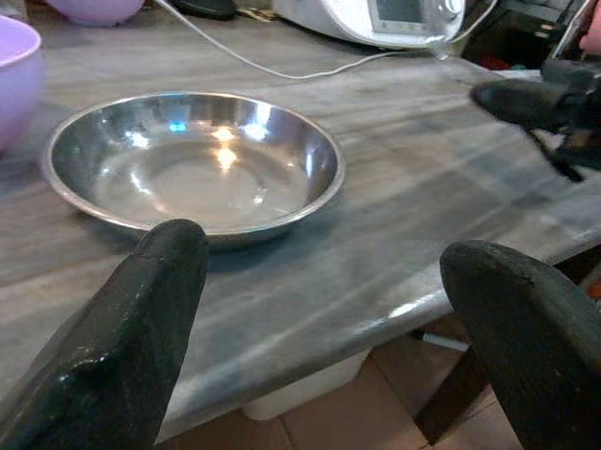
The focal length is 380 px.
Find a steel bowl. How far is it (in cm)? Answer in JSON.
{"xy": [235, 164], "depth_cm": 25.6}
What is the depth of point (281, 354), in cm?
15.9
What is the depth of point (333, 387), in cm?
84.4
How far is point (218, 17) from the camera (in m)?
0.591
